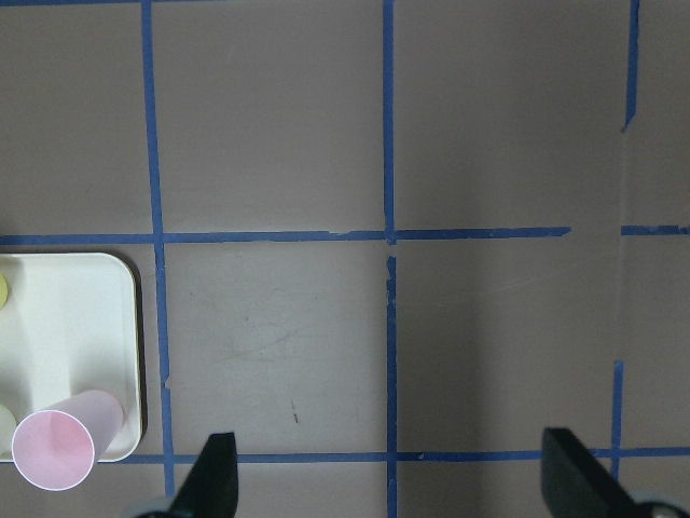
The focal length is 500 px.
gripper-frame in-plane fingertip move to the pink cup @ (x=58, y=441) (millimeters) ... 287 left and 147 down
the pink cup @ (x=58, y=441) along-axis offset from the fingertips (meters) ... 0.293
